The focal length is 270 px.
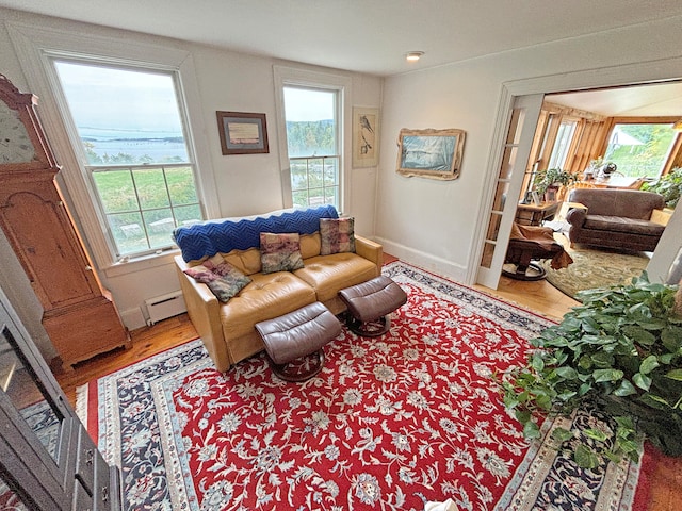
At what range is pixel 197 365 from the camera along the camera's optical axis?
203 centimetres

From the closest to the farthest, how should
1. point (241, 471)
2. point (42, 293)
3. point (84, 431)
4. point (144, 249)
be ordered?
point (84, 431) < point (241, 471) < point (42, 293) < point (144, 249)

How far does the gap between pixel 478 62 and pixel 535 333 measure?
8.35 feet

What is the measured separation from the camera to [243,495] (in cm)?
129

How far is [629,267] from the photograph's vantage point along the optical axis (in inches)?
142

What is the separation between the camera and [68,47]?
1756 millimetres

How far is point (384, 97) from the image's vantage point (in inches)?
137

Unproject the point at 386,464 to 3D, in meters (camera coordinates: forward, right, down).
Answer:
(1.41, 0.24, 1.10)

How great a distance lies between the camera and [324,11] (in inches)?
63.1

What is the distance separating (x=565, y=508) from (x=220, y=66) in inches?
145

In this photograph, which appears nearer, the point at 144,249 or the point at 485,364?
the point at 485,364

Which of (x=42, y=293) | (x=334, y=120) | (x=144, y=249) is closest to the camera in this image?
(x=42, y=293)

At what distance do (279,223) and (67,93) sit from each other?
5.66 ft

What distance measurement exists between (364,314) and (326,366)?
1.59 ft

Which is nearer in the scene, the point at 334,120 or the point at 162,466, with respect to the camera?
the point at 162,466

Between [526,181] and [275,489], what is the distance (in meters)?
5.03

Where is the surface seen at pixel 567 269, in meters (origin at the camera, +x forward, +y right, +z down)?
(3.52, 2.97, 0.19)

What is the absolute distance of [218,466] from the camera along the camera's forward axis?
1.40 meters

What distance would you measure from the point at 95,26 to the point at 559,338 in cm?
383

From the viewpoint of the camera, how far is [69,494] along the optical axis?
885mm

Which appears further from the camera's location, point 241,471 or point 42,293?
point 42,293

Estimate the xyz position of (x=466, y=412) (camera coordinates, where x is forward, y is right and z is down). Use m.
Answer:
(1.67, 0.78, 0.98)

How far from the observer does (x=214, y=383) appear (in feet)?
6.17
